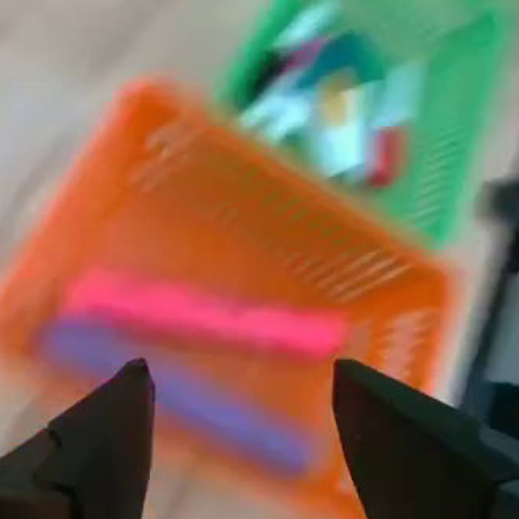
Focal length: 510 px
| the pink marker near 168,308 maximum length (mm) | 125 |
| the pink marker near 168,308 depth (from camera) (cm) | 20.9 |
